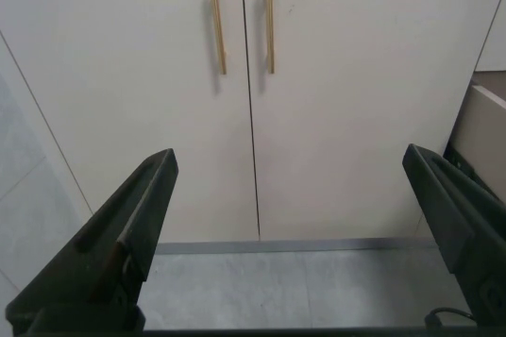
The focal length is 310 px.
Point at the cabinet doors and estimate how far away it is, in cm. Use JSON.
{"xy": [346, 109], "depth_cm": 58.4}
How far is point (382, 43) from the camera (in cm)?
51.2
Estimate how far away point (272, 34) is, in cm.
47.8
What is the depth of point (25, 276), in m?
0.592
